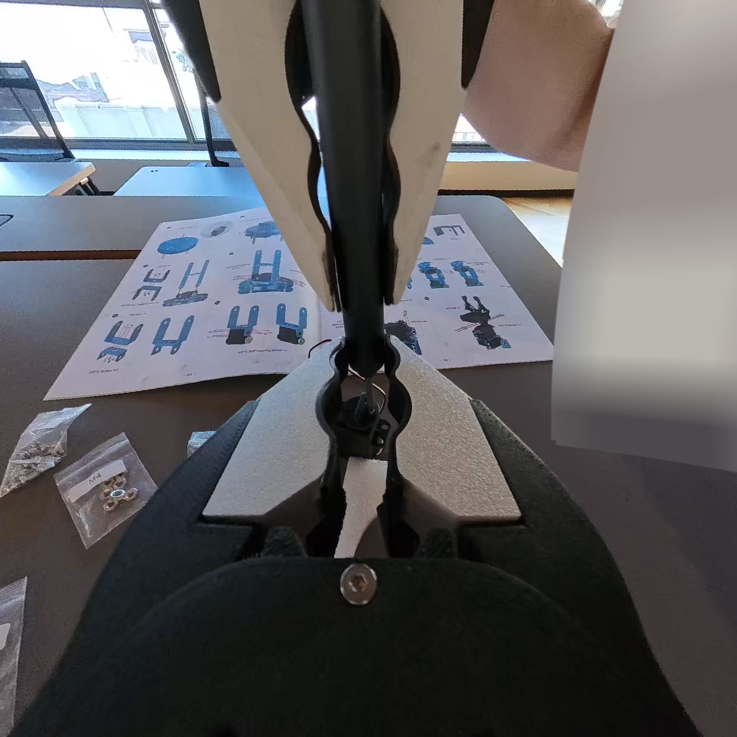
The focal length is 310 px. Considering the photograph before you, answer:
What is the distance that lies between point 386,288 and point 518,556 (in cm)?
8.6

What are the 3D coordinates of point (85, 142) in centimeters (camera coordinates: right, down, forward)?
(-247.7, -197.7, 270.6)

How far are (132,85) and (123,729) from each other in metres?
3.879

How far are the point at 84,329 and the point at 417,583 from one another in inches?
13.95

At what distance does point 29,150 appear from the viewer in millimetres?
1827

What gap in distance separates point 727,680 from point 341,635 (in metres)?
0.223

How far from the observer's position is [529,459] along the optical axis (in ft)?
0.250

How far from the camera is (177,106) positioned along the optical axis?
2.575m

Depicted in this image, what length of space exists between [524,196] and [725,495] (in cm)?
380.8

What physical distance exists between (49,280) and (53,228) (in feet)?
0.427

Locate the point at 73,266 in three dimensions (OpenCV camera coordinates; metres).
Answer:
(-0.325, -0.112, 0.340)

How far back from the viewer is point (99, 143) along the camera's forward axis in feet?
8.900

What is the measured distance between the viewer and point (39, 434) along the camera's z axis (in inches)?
7.92

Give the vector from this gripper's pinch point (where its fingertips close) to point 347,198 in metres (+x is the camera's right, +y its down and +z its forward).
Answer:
(-0.005, -0.033, -0.067)

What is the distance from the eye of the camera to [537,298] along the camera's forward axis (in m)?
0.328

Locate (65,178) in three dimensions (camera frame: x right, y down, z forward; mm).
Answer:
(-1443, -902, 1470)

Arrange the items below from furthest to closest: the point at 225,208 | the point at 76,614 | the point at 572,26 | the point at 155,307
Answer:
1. the point at 225,208
2. the point at 155,307
3. the point at 572,26
4. the point at 76,614

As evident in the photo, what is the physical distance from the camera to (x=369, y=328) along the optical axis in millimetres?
118

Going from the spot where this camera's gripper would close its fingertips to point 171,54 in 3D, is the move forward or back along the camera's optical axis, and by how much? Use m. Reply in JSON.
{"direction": "forward", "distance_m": 2.241}

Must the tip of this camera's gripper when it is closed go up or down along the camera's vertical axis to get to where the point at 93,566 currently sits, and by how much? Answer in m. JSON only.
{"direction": "down", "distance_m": 0.119}

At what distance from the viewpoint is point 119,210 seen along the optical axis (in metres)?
0.432

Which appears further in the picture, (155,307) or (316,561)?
(155,307)

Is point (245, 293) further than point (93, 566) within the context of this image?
Yes

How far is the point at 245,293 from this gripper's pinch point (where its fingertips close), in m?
0.199

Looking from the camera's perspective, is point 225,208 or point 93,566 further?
point 225,208

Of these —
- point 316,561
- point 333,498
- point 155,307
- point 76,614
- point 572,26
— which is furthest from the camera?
point 155,307

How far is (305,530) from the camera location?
7.5 centimetres
